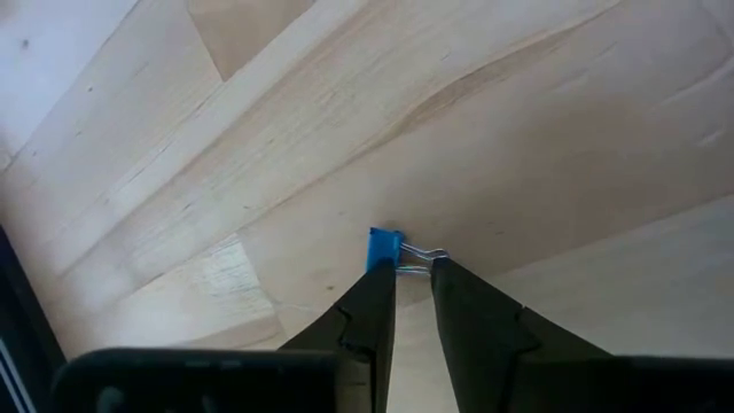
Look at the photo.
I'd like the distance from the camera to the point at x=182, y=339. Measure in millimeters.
Roughly 160 mm from the viewpoint.

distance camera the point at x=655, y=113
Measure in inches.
About 3.2 in.

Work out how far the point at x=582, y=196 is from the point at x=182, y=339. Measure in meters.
Around 0.162 m.

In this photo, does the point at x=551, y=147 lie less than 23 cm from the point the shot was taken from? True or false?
true

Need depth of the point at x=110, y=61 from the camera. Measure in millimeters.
Roughly 146 mm.

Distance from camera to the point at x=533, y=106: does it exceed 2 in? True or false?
true

